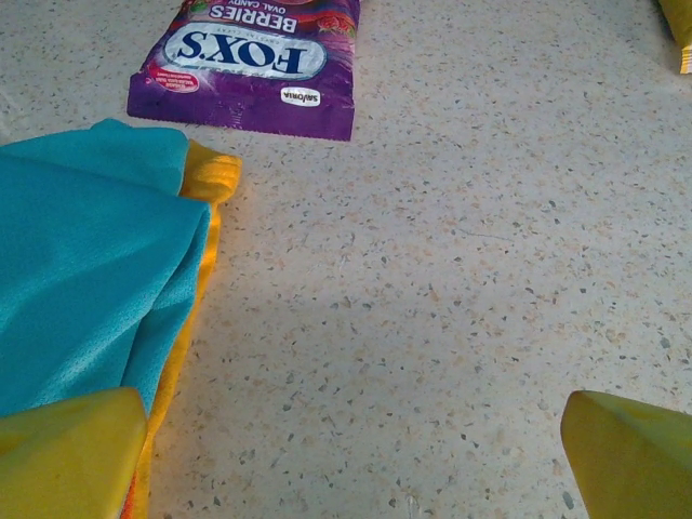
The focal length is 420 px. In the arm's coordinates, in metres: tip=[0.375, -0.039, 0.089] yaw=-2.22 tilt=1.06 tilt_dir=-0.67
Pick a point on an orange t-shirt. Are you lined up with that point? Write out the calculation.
Orange t-shirt: at (211, 178)
Spot straight below the gripper: (344, 462)
Offset right in the picture ≈ -0.065 m
Offset up in the picture ≈ 0.117 m
Picture right, in the arm's axes = (cos(yaw), sin(yaw)) = (cos(-2.22), sin(-2.22)) = (-0.605, -0.797)
Picture up, in the arm's axes = (-sin(yaw), cos(yaw)) = (0.797, -0.605)
Move = offset right × picture right + offset up × picture up = -0.065 × (-0.605, -0.797) + 0.117 × (0.797, -0.605) = (0.133, -0.019) m
New position = tip + move = (0.375, -0.039) + (0.133, -0.019) = (0.508, -0.058) m
Distance to move = √(0.133² + (-0.019)²) = 0.134 m
Lined up (within 0.02 m)? 0.134 ≥ 0.02, so no
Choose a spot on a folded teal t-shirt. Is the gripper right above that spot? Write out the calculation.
Folded teal t-shirt: at (76, 281)
Spot straight below the gripper: (344, 462)
Offset right in the picture ≈ -0.083 m
Offset up in the picture ≈ 0.040 m
Picture right, in the arm's axes = (cos(yaw), sin(yaw)) = (cos(-2.22), sin(-2.22)) = (-0.605, -0.797)
Picture up, in the arm's axes = (-sin(yaw), cos(yaw)) = (0.797, -0.605)
Move = offset right × picture right + offset up × picture up = -0.083 × (-0.605, -0.797) + 0.040 × (0.797, -0.605) = (0.082, 0.042) m
New position = tip + move = (0.375, -0.039) + (0.082, 0.042) = (0.457, 0.003) m
Distance to move = √(0.082² + 0.042²) = 0.092 m
Lined up (within 0.02 m)? 0.092 ≥ 0.02, so no
